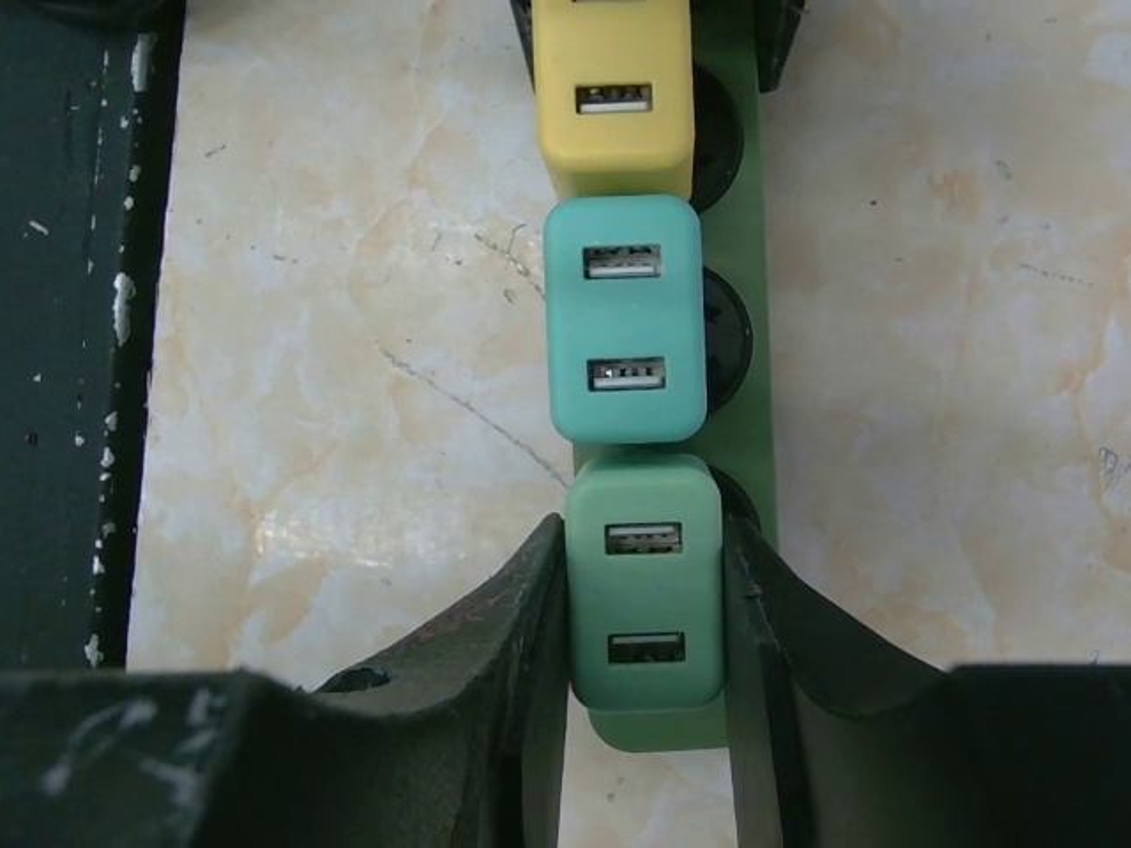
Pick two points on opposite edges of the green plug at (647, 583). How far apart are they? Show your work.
Real span ≈ 2.1 cm
Edge pixels: (569, 583), (721, 583)
Apparent span = 721 - 569 = 152 px
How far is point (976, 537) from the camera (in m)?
0.214
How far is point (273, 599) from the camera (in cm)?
21.0
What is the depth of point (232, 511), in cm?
20.8
